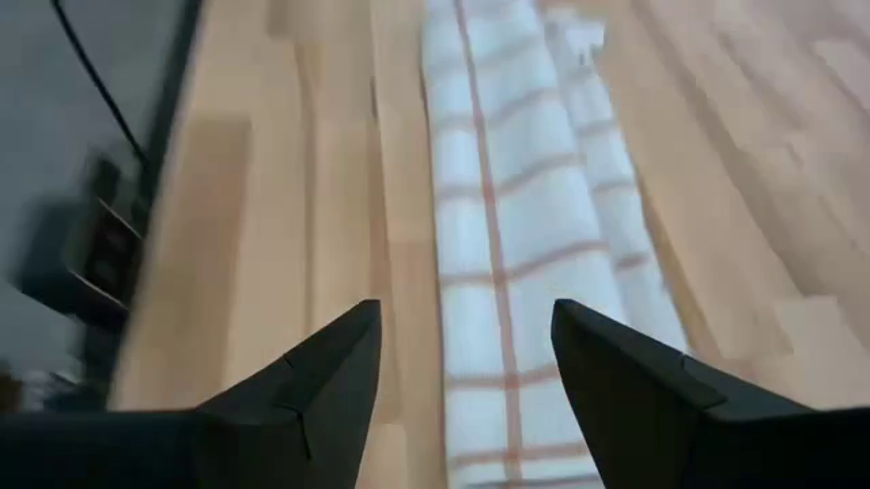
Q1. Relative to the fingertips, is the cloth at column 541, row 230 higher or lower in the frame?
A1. higher

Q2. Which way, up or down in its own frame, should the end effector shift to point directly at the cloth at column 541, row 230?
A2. down

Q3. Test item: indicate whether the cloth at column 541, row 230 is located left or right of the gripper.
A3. right

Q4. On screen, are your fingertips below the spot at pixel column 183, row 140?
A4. yes

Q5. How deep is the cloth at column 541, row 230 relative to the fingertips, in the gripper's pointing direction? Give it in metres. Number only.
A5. 0.161

